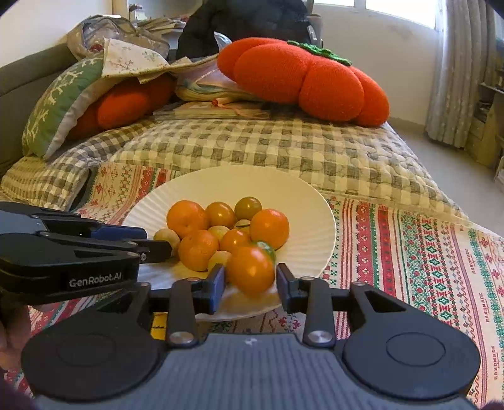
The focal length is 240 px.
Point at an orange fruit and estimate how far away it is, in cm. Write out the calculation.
Location: (186, 217)
Opposite edges: (167, 225), (204, 210)
Apparent size = √((204 − 167)² + (225 − 210)²) = 40 px
Actual size ≈ 4.0 cm
Distance from the camera = focal length × actual size / apparent size = 240 × 4.0 / 40 = 24.0 cm
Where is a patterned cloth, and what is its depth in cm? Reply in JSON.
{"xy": [445, 268], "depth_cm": 19.8}
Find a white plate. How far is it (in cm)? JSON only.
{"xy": [307, 252], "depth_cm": 19.4}
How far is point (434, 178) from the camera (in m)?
1.08
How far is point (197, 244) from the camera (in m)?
0.20
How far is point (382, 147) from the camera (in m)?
0.29
